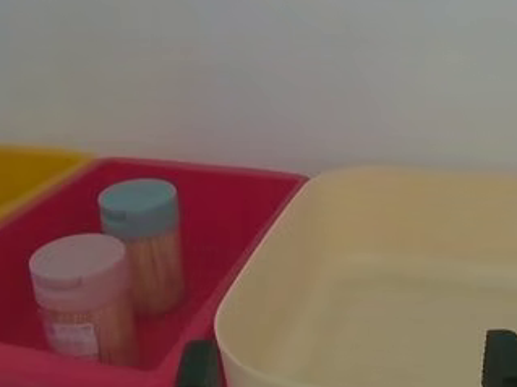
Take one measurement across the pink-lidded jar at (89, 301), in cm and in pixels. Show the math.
True size ≈ 4.5 cm
Edges: (39, 306), (130, 297)
Size in the image = sqrt((130 - 39)^2 + (306 - 297)^2) = 91 px
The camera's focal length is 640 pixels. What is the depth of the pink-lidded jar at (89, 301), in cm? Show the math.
Distance = focal length * true size / size in the image = 640 * 4.5 / 91 = 31.6 cm
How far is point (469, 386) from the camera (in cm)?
36.8
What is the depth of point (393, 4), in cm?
46.9
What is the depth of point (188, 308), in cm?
43.6
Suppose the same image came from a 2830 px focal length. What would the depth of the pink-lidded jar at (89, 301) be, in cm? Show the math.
Distance = focal length * true size / size in the image = 2830 * 4.5 / 91 = 139.9 cm
